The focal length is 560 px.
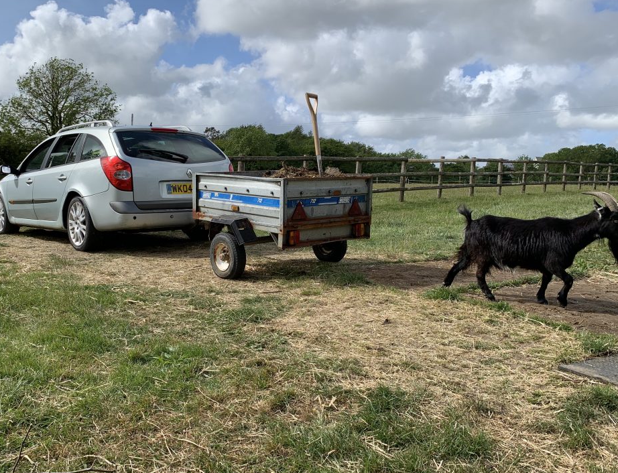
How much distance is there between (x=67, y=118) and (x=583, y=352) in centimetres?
3987

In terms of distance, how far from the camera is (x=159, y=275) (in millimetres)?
6235

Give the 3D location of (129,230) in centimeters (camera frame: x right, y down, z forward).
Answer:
(-240, -8, 744)

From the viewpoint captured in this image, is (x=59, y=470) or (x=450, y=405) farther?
(x=450, y=405)

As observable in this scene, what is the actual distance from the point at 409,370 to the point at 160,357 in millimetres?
1575

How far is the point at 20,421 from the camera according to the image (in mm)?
2696

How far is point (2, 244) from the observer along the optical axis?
8195mm

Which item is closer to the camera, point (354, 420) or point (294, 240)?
point (354, 420)

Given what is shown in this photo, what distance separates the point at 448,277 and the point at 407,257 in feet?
6.26

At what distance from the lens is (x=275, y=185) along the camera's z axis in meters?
5.68

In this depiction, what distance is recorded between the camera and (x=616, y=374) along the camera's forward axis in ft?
11.5

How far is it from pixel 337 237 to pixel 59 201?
4.22 meters

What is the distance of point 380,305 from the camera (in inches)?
200

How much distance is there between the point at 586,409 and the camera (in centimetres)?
299

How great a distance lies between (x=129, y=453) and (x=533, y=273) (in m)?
5.59

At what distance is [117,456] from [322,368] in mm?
1397

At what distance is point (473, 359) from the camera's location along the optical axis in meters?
3.76

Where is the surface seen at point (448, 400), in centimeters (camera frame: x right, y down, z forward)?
(76, 90, 308)

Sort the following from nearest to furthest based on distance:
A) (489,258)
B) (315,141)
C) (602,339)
(602,339) → (489,258) → (315,141)

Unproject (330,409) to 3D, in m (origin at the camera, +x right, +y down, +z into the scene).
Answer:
(0.11, 0.91, 2.95)

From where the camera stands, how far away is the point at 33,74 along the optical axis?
125 feet

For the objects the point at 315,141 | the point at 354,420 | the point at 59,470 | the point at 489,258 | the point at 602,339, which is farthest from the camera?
the point at 315,141

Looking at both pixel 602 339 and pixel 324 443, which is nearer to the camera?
pixel 324 443
